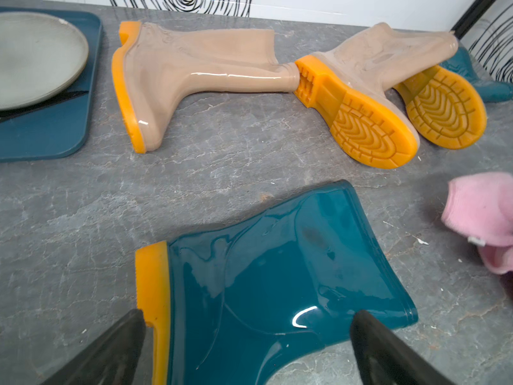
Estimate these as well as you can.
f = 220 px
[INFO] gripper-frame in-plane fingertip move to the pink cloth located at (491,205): right by 0.308 m; down by 0.046 m
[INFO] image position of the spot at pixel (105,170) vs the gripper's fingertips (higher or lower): higher
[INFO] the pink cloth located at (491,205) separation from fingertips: 0.357 m
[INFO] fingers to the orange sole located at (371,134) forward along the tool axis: 0.247 m
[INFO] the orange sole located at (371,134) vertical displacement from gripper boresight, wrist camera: up by 0.022 m
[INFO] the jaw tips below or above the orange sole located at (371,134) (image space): below
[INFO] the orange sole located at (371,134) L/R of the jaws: right
